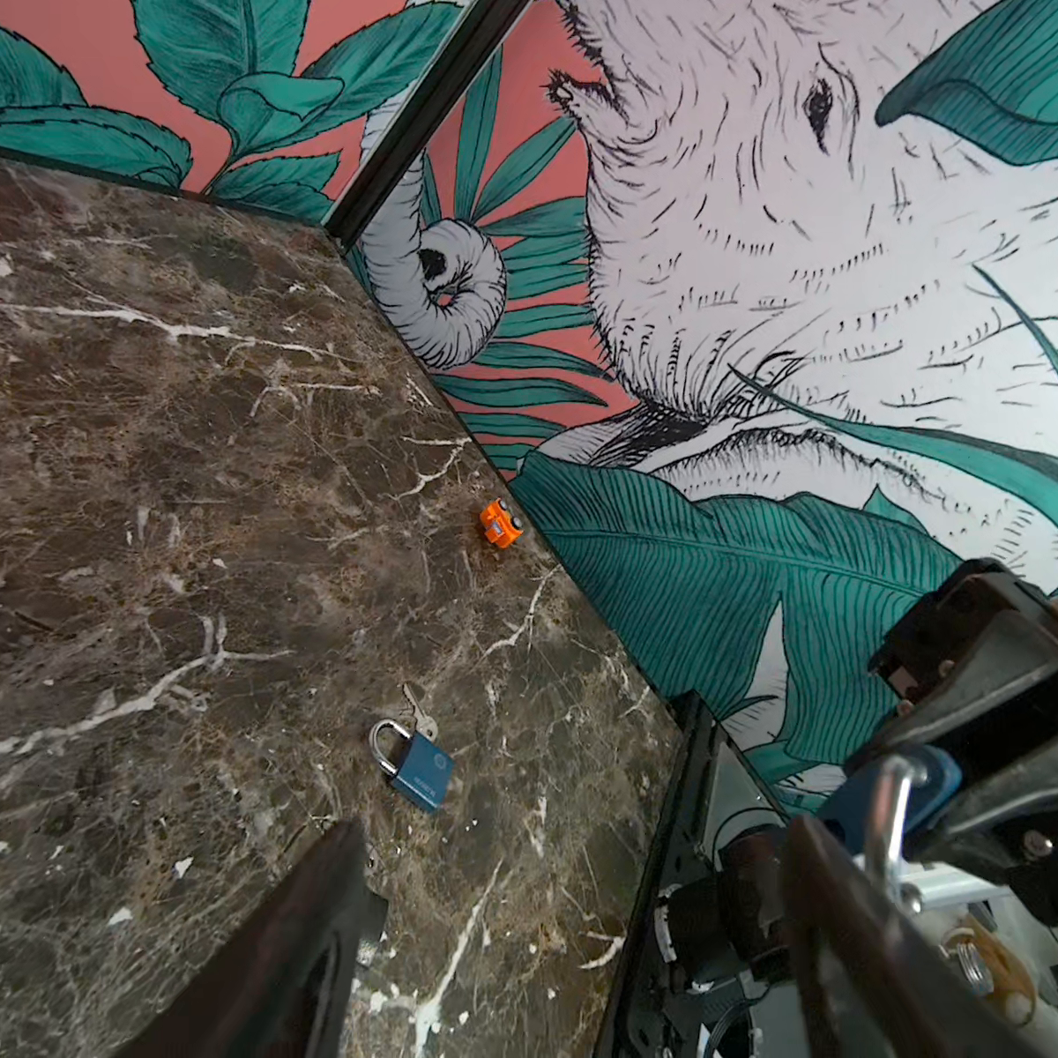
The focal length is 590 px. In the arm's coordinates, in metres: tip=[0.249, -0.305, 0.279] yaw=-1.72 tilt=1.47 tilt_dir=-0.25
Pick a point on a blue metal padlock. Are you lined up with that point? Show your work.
Blue metal padlock: pixel (422, 773)
Going straight down, the gripper lands: below the image
Offset right in the image ≈ 0.113 m
Offset up in the image ≈ 0.179 m
Image right, in the arm's axes = (cos(yaw), sin(yaw)) = (cos(-1.72), sin(-1.72)) = (-0.149, -0.989)
Image up, in the arm's axes = (-sin(yaw), cos(yaw)) = (0.989, -0.149)
Move = offset right × image right + offset up × image up = 0.113 × (-0.149, -0.989) + 0.179 × (0.989, -0.149) = (0.160, -0.138) m
New position = tip + move = (0.249, -0.305) + (0.160, -0.138) = (0.409, -0.443) m
Length of the move = √(0.160² + (-0.138)²) = 0.211 m
Lined up (within 0.02 m)? 0.211 ≥ 0.02, so no
